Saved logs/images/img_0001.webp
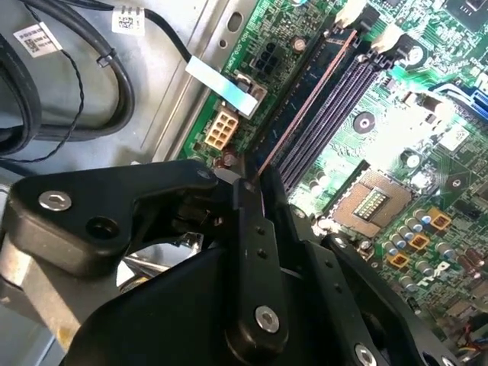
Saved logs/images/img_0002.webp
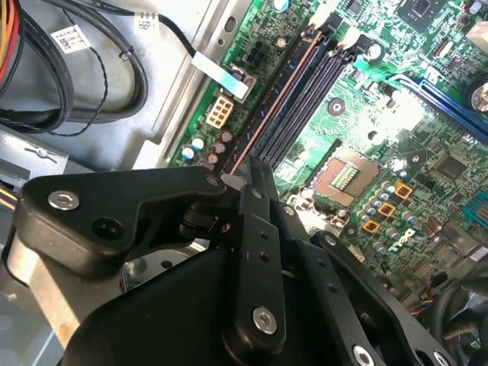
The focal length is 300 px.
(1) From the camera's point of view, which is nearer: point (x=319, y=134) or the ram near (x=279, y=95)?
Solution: The ram near (x=279, y=95), by the look of it.
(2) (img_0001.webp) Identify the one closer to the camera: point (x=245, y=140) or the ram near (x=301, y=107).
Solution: The ram near (x=301, y=107), it seems.
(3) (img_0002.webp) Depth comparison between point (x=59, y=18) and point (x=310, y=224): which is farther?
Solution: It would be point (x=310, y=224).
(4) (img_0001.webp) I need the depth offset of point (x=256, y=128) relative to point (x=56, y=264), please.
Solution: Something like 97 millimetres.
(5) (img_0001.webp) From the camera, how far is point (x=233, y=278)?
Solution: The depth is 74 millimetres.
